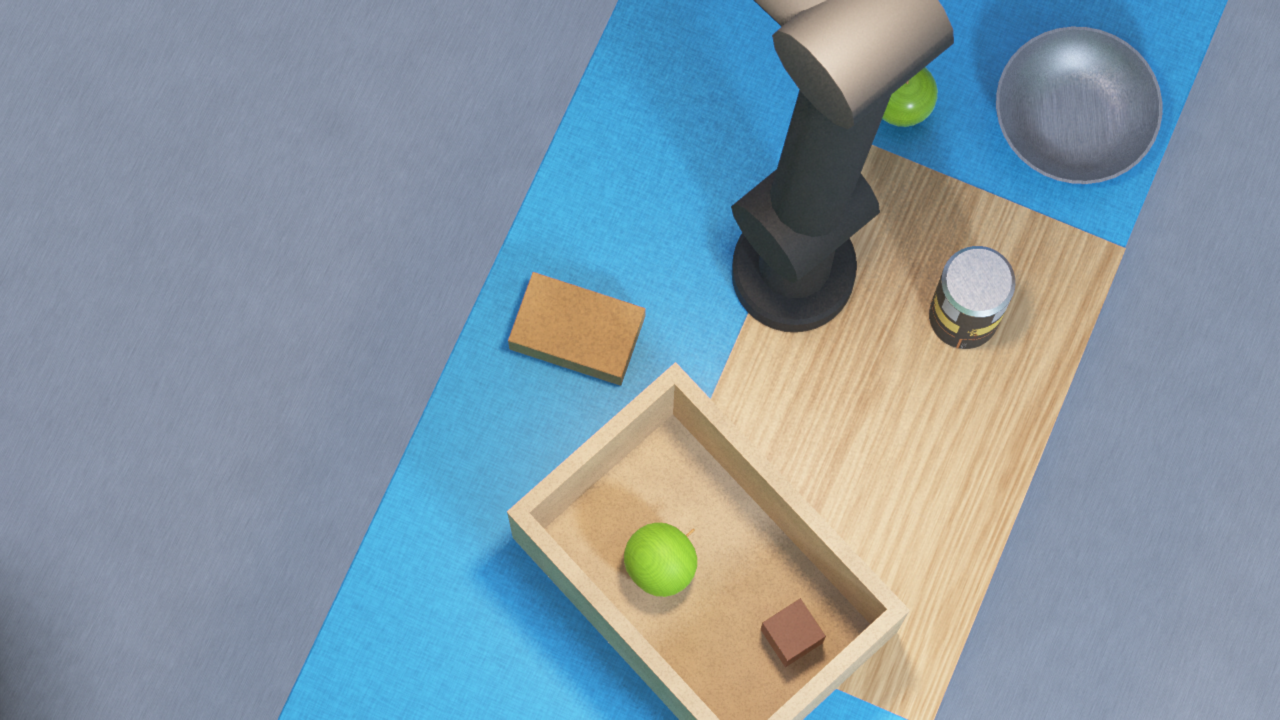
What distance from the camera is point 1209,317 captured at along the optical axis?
3497mm

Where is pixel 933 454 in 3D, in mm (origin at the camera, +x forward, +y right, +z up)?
(2607, 270, -87)

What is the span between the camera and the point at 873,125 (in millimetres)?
2129

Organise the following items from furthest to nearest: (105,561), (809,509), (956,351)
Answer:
1. (105,561)
2. (956,351)
3. (809,509)

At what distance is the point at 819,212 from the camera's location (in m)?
2.34

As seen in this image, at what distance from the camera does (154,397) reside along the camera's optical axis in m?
3.47

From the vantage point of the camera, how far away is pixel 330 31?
3589 millimetres

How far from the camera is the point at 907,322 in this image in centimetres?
263.9

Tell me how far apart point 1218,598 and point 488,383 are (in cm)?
117.7

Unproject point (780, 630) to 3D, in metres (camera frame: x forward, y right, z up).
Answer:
(2.521, 0.125, -0.241)

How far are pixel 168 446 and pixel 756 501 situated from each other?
43.46 inches

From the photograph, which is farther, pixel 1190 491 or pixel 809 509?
pixel 1190 491

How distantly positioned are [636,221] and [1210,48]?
1202mm

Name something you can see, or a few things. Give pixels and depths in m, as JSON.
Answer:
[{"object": "box", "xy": [576, 328], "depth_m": 2.604}, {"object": "bowl", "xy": [1079, 105], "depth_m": 2.690}]

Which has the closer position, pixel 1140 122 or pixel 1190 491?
pixel 1140 122

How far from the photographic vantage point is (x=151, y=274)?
138.13 inches

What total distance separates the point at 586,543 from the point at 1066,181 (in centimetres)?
55.9

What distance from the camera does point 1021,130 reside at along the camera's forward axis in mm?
2676
